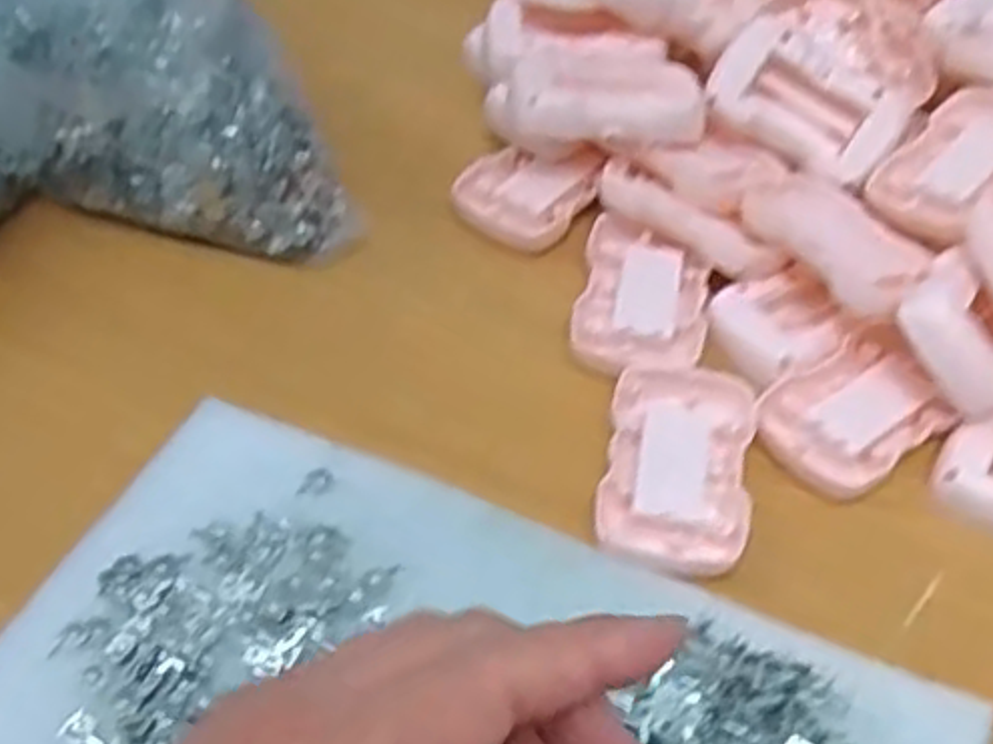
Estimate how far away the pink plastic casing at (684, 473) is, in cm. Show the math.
Edges: (675, 368), (675, 574)
Real size ~ 7.8 cm
Size in pixels = 574 - 368 = 206 px
Focal length ~ 1180 px
Depth = focal length * real size / size in pixels = 1180 * 7.8 / 206 = 44.7 cm
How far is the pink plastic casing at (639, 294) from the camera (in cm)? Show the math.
Edges: (612, 214), (612, 377)
Real size ~ 7.0 cm
Size in pixels = 377 - 214 = 163 px
Depth = focal length * real size / size in pixels = 1180 * 7.0 / 163 = 50.7 cm
